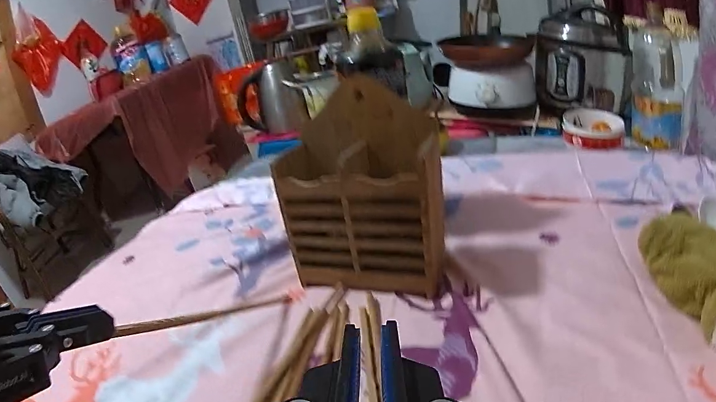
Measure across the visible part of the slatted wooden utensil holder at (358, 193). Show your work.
Physical span ≈ 20.2 cm
Opposite edges: (358, 76), (358, 288)
Span in pixels = 288 - 76 = 212 px
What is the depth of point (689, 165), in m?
0.438
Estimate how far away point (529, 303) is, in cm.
30.5
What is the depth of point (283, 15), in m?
1.893
